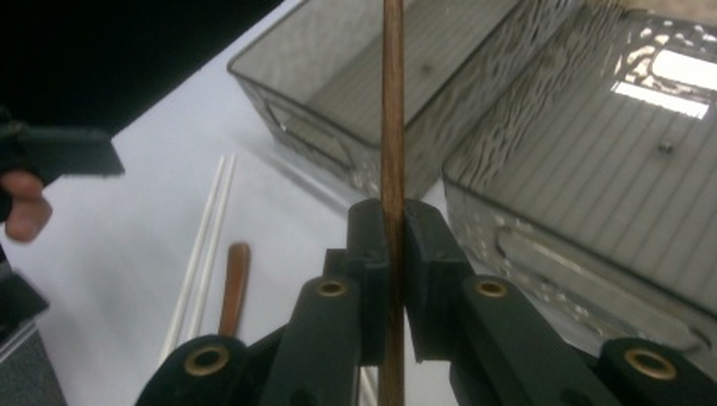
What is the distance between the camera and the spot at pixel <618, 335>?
0.17 m from the camera.

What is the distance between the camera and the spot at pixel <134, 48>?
0.77 m from the camera.

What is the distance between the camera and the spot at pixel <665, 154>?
0.23 m from the camera.

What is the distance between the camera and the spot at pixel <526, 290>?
0.20 m from the camera.

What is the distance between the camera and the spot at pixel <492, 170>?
0.24 m from the camera.

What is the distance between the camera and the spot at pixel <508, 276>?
0.21 m from the camera.

